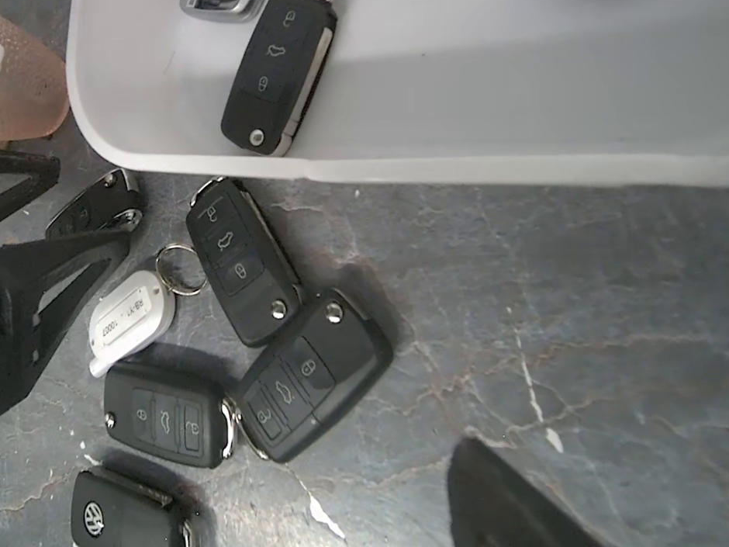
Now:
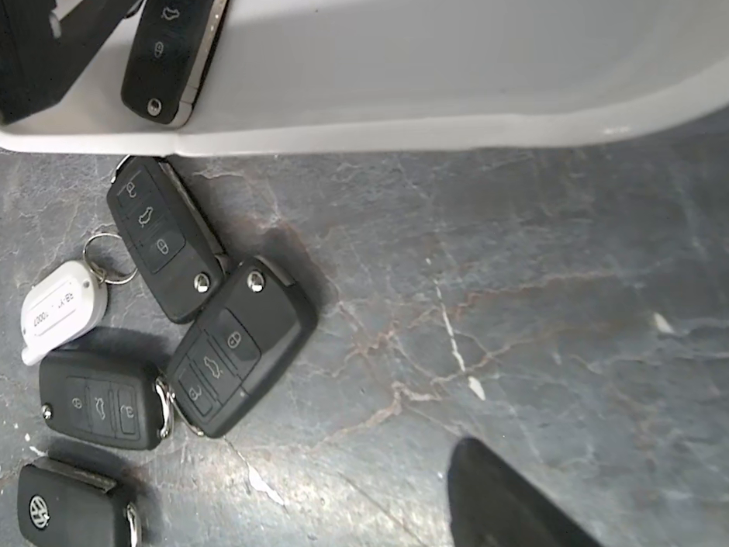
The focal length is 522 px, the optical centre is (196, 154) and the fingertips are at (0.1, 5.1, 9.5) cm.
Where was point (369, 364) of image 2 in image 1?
[442, 406]
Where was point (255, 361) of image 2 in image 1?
[329, 390]
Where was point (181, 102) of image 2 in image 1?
[283, 133]
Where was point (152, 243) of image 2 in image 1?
[230, 266]
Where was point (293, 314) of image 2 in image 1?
[370, 348]
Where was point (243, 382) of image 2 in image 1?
[314, 410]
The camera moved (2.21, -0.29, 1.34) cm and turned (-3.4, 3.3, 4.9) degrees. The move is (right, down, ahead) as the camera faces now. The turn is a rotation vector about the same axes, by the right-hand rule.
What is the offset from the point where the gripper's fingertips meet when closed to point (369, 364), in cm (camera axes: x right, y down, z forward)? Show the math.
Same point in image 1: (442, 406)
Lens distortion: small
With the camera's turn undone = (442, 406) rotated by (3.4, -3.3, -4.9) degrees = (419, 344)
Shift in x = 419 - 369 = 50 px
Pixels from centre = 419 - 196 = 223 px
Depth = (focal length * move right - pixels from centre * move ahead) / shift = (522 * 2.21 - 223 * 1.34) / 50 = (1153.62 - 298.82) / 50 = 854.8 / 50 = 17.1 cm
Right of the camera ≈ 5.7 cm
Down from the camera ≈ 6.4 cm
Offset = (right, down, depth) - fingertips = (5.7, 6.4, 17.1) - (0.1, 5.1, 9.5) = (5.6, 1.3, 7.6) cm
Between the fingers? no
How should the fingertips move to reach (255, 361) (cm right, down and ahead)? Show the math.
Same point in image 1: (329, 390)
Lens distortion: small
With the camera's turn undone = (329, 390) rotated by (3.4, -3.3, -4.9) degrees = (312, 340)
Shift in x = 312 - 255 = 57 px
Pixels from centre = 312 - 196 = 116 px
Depth = (focal length * move right - pixels from centre * move ahead) / shift = (522 * 2.21 - 116 * 1.34) / 57 = (1153.62 - 155.44) / 57 = 998.18 / 57 = 17.5 cm
Right of the camera ≈ 2.0 cm
Down from the camera ≈ 6.5 cm
Offset = (right, down, depth) - fingertips = (2.0, 6.5, 17.5) - (0.1, 5.1, 9.5) = (1.9, 1.4, 8.0) cm
Between the fingers? no
